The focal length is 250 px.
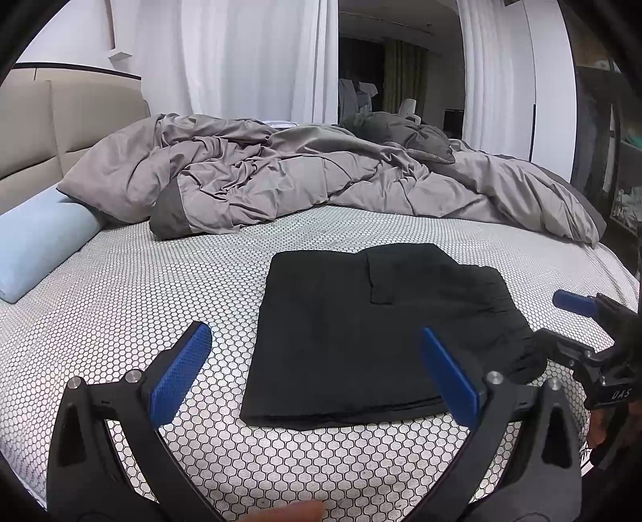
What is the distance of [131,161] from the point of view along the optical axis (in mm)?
585

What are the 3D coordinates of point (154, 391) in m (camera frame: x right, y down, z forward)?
(-0.052, 0.045, 0.059)

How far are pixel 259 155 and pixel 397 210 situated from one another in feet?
1.639

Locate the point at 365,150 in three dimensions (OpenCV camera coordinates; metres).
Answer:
(0.167, -0.344, 0.761)

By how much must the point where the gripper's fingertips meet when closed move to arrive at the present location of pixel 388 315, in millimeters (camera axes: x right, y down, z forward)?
(80, 32, 128)

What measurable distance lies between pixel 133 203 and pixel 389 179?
0.773m

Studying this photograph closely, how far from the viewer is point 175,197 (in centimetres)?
56.2

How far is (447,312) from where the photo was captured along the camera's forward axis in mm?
254

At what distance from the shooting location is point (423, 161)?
751mm

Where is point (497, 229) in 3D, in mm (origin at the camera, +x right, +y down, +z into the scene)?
(549, -75, 596)

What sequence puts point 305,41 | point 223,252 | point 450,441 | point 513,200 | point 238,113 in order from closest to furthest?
point 450,441 → point 223,252 → point 513,200 → point 305,41 → point 238,113

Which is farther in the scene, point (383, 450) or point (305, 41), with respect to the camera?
point (305, 41)

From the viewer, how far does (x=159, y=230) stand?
1.711ft

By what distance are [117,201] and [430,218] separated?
91.9 centimetres

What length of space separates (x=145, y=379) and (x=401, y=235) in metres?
0.561

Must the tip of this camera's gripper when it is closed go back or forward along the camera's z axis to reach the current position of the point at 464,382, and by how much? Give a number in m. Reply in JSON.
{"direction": "back", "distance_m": 0.065}

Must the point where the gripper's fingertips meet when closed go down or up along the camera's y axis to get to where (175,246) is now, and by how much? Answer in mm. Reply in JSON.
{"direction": "up", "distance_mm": 52}

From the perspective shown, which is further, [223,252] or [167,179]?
[167,179]

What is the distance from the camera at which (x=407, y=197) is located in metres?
0.685

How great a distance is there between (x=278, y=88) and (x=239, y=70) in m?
0.395

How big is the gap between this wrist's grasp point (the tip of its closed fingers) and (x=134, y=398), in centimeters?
9.7

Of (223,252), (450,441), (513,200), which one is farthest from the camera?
(513,200)

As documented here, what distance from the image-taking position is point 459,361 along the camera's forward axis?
75mm

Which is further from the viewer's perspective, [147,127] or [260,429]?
[147,127]

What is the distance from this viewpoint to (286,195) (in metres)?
0.659

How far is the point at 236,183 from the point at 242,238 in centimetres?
23.1

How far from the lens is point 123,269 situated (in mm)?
377
